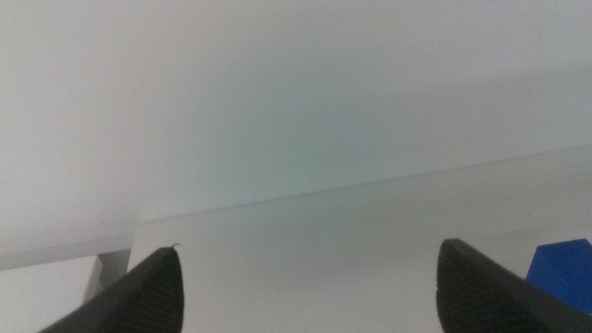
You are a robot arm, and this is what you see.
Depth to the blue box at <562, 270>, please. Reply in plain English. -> It's about 38.2 cm away.
